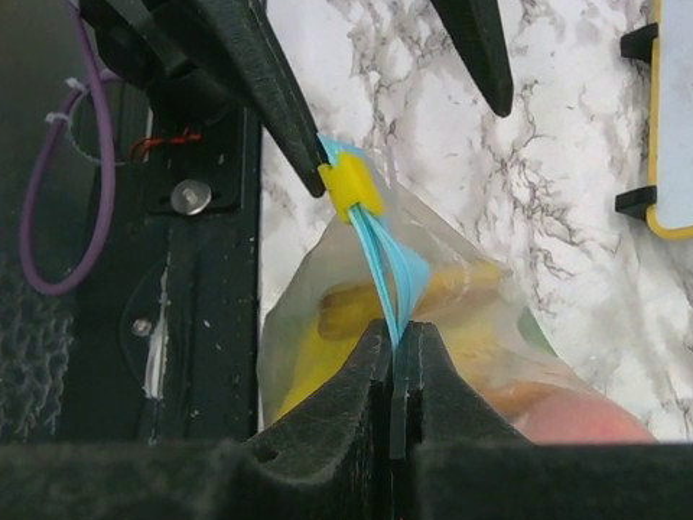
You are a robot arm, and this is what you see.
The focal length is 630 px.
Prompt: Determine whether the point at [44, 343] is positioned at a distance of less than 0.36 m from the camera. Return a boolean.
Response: False

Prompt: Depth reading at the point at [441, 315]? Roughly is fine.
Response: Depth: 0.17 m.

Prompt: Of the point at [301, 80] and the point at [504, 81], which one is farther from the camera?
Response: the point at [301, 80]

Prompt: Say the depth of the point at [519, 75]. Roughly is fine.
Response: It's about 0.49 m away.

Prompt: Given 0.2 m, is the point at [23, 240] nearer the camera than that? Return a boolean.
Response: False

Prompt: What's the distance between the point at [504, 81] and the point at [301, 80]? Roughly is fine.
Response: approx 0.40 m

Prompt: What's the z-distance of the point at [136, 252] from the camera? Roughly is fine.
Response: About 0.47 m.

